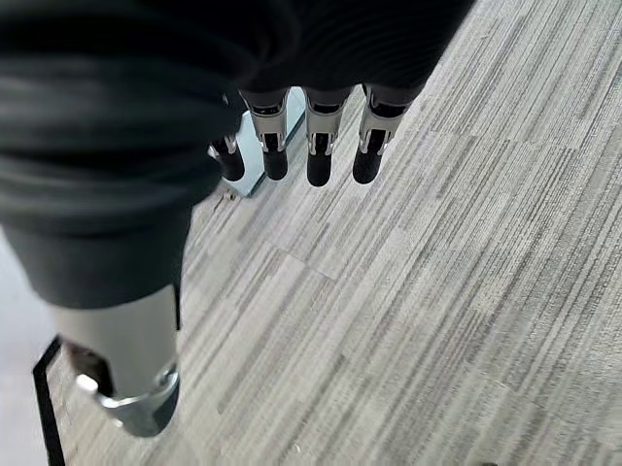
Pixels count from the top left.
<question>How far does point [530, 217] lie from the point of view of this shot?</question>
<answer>about 58.3 cm</answer>
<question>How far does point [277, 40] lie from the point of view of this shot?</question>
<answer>about 6.3 cm</answer>
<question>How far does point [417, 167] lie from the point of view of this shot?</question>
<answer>about 75.9 cm</answer>
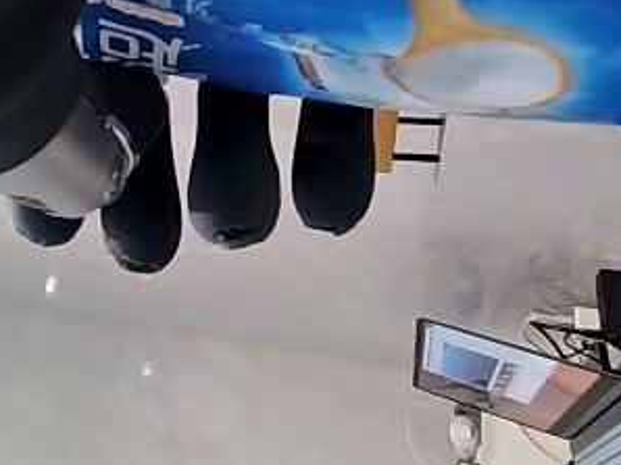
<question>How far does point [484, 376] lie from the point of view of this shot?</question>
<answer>about 100.6 cm</answer>
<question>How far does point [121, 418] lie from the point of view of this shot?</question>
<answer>about 157.5 cm</answer>
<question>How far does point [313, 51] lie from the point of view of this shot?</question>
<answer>about 9.5 cm</answer>
